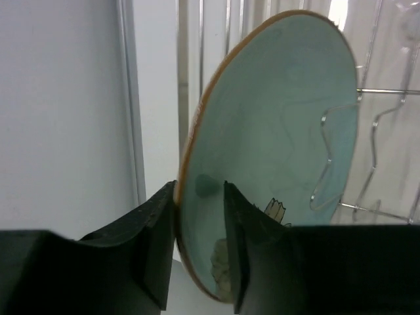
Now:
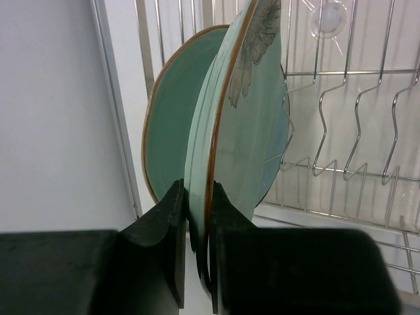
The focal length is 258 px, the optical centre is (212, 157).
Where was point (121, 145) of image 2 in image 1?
[133, 158]
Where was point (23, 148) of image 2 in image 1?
[21, 155]
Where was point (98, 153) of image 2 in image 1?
[107, 165]
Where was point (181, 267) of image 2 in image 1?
on the gripper
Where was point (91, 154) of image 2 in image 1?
[98, 166]
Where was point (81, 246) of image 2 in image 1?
on the gripper
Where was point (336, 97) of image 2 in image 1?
out of view
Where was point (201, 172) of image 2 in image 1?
moved
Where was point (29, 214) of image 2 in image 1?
hidden
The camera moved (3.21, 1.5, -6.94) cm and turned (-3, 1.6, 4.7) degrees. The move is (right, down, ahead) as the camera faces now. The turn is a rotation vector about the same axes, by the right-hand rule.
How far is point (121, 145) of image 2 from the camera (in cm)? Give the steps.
Match in image 1: (133, 158)
Lens distortion: small
Corrected for the turn = (133, 158) rotated by (3, -1.6, -4.7) degrees = (125, 151)
Disparity in y = 151 - 145 = 6 px, too small to triangulate
Depth by eye ≈ 55.8 cm
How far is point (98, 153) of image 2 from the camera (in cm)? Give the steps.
Match in image 1: (107, 165)
Lens distortion: small
Corrected for the turn = (107, 165) rotated by (3, -1.6, -4.7) degrees = (99, 160)
Disparity in y = 160 - 153 = 7 px, too small to triangulate
Depth by eye ≈ 53.8 cm
